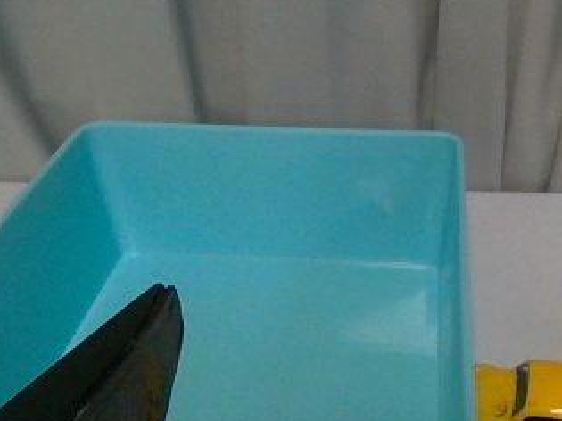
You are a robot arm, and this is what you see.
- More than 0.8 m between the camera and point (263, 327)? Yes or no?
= no
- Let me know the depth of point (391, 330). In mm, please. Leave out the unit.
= 430
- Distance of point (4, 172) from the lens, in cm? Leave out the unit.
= 59.5
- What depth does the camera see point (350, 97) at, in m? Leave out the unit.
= 0.505
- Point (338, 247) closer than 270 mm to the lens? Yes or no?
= no
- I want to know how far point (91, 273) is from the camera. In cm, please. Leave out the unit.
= 47.4
